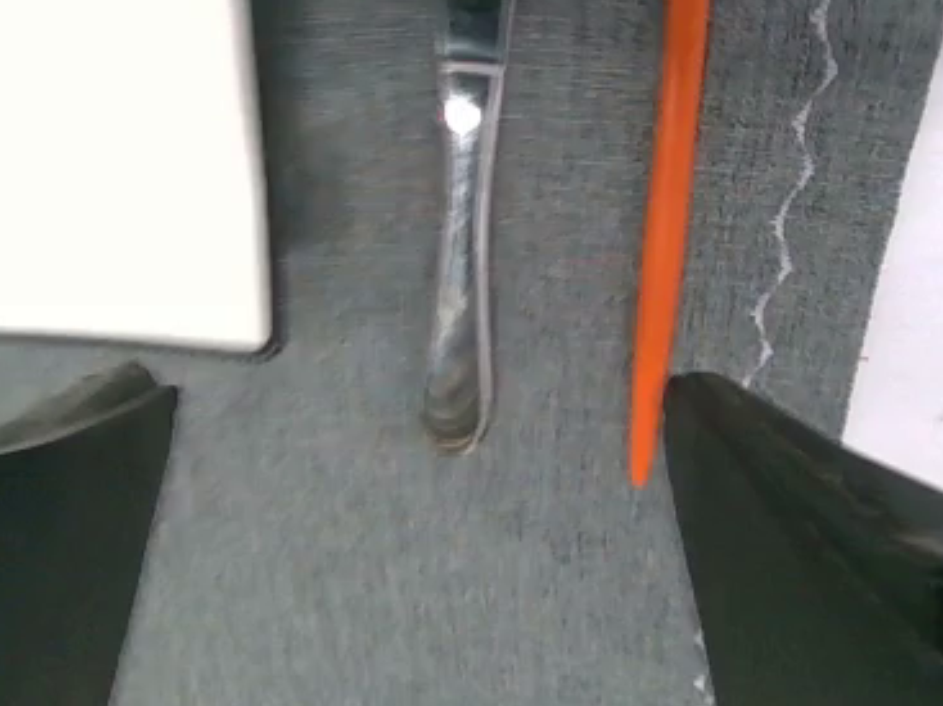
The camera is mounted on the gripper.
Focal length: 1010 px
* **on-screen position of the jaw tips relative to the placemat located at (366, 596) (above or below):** Above.
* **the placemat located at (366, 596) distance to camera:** 28 centimetres.
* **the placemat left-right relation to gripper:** Left.
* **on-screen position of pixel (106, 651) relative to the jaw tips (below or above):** Below.
